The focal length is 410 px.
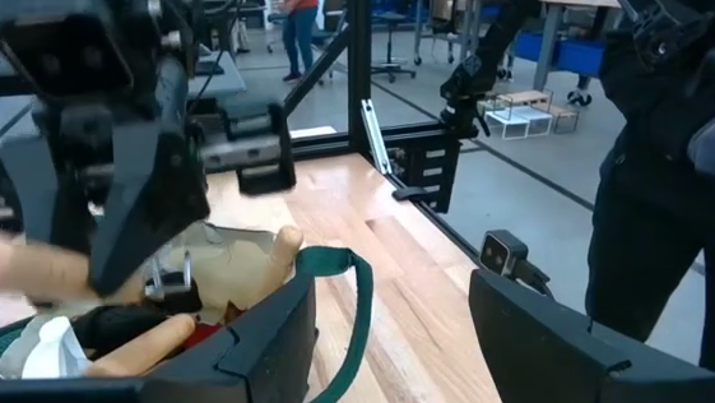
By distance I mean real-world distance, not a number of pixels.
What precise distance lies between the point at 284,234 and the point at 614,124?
13.948 feet

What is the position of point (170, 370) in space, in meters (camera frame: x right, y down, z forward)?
(-0.027, 0.024, 0.058)

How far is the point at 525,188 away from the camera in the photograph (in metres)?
2.631

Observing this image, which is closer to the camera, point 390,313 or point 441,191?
point 390,313

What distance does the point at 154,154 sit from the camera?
18.4 cm

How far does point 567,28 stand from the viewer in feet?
12.414

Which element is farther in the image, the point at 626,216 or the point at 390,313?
the point at 626,216

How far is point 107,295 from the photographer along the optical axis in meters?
0.152

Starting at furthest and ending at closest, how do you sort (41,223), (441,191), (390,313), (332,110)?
(332,110)
(441,191)
(390,313)
(41,223)

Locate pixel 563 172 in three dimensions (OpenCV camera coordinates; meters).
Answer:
(1.406, -0.195, 2.828)

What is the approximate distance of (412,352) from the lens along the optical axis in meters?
0.390

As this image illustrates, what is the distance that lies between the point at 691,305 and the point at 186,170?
2.092 metres

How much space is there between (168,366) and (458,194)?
256.6 centimetres

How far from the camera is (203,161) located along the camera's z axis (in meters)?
0.213

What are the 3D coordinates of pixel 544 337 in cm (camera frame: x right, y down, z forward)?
(3.2, 2.3, 7.0)

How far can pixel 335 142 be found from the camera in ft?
2.799

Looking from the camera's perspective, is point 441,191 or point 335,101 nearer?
point 441,191

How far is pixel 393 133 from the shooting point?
905 mm

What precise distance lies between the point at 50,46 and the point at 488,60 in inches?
29.10

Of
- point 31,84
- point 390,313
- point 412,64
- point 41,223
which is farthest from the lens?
point 412,64

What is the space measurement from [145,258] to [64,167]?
64 mm

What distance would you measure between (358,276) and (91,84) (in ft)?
0.601

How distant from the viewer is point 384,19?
5.415m
